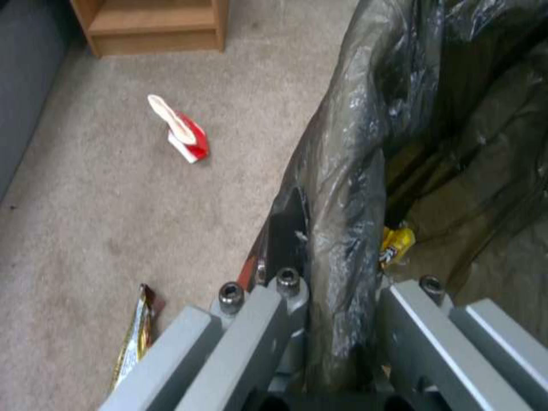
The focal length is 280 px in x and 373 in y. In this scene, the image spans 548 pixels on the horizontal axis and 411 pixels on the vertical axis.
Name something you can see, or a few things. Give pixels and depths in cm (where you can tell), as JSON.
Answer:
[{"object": "yellow wrapper", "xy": [397, 246]}, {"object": "brown-gold wrapper", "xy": [135, 342], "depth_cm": 46.3}]

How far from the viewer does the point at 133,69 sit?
0.824 m

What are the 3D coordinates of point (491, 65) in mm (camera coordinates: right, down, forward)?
(139, -69, 176)

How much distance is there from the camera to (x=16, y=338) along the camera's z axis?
0.482 metres

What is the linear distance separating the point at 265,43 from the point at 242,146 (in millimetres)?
339

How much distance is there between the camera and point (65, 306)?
0.508m

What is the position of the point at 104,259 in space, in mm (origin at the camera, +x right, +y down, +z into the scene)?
(-338, 73, 548)

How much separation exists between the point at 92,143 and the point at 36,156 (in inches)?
5.17

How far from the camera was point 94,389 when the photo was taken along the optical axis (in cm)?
44.5

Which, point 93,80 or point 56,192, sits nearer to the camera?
point 56,192

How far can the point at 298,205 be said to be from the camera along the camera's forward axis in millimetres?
141

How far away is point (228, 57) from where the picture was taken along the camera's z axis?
0.840 meters

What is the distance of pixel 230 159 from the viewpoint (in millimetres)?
657

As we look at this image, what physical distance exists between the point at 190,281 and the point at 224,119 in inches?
13.34

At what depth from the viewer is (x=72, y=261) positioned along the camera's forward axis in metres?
0.548

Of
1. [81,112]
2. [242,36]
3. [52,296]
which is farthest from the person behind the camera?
[242,36]

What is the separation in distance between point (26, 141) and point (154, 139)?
319 mm

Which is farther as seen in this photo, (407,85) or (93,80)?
(93,80)
